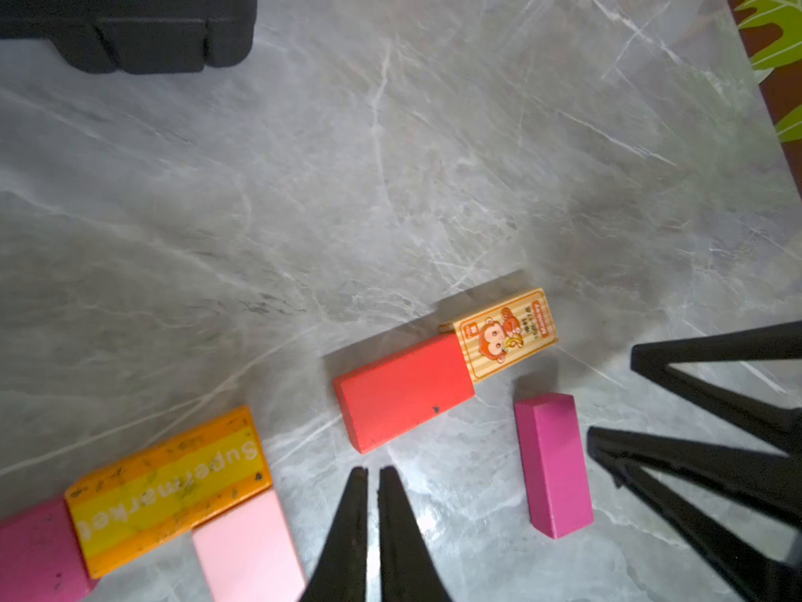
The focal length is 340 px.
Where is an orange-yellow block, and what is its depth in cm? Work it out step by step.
Pixel: (135, 504)
Endpoints: (146, 449), (189, 529)
Size in pixels = √((189 − 146)² + (529 − 449)²) = 91 px
Physical size ≈ 2.9 cm
Depth = focal length × physical size ÷ size in pixels = 340 × 2.9 ÷ 91 = 10.8 cm
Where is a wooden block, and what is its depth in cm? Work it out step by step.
Pixel: (506, 331)
Endpoints: (489, 306), (513, 364)
Size in pixels = √((513 − 489)² + (364 − 306)²) = 63 px
Physical size ≈ 3.0 cm
Depth = focal length × physical size ÷ size in pixels = 340 × 3.0 ÷ 63 = 16.2 cm
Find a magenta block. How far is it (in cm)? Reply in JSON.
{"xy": [549, 435], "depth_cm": 17.1}
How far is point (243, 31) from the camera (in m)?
0.133
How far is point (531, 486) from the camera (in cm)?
17.4
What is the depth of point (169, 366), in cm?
13.1
